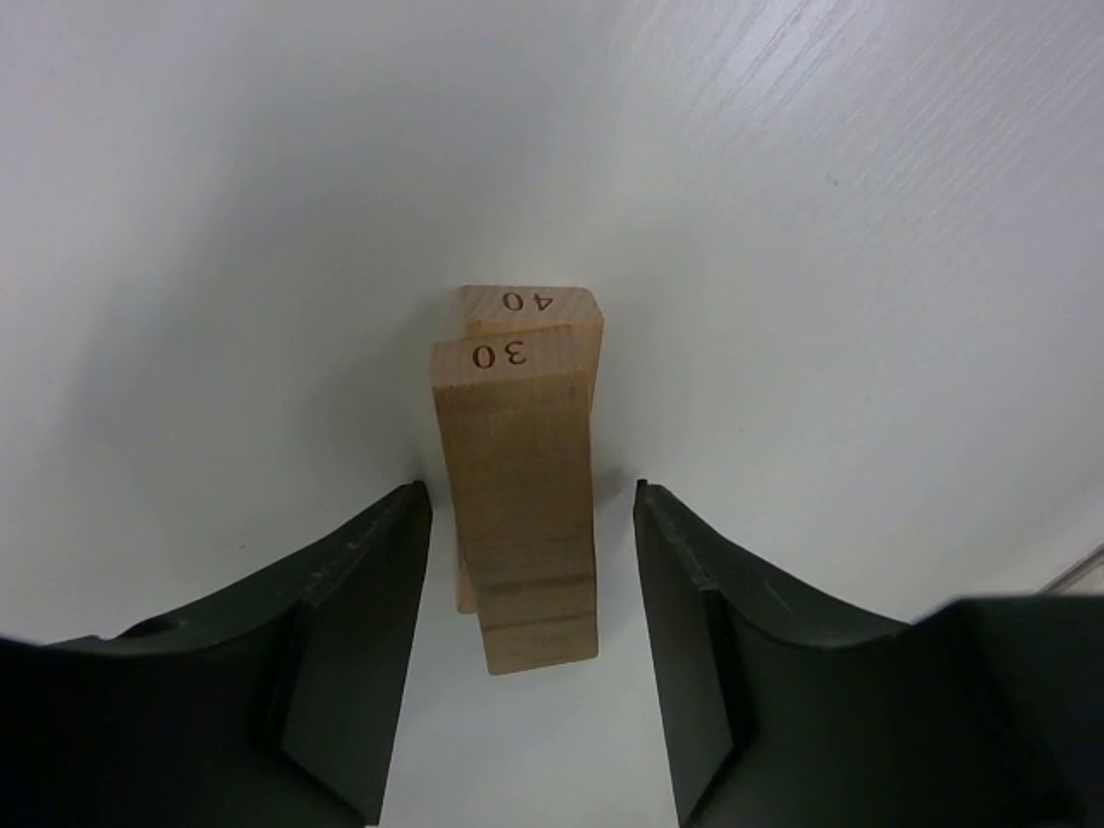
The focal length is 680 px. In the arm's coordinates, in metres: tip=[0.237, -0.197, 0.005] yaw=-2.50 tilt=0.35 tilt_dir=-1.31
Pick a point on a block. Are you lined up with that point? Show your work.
Block: at (511, 392)
Going straight down, the gripper lands at: (527, 498)
Offset right in the picture ≈ -0.004 m
Offset up in the picture ≈ 0.040 m
Picture right, in the arm's axes = (cos(yaw), sin(yaw)) = (cos(-2.50), sin(-2.50)) = (-0.801, -0.598)
Picture up, in the arm's axes = (-sin(yaw), cos(yaw)) = (0.598, -0.801)
Move = offset right · picture right + offset up · picture up = -0.004 · (-0.801, -0.598) + 0.040 · (0.598, -0.801) = (0.027, -0.030) m
Goal = tip + move = (0.237, -0.197) + (0.027, -0.030) = (0.264, -0.227) m
Distance to move = √(0.027² + (-0.030)²) = 0.040 m
Lined up (within 0.02 m)? 0.040 ≥ 0.02, so no
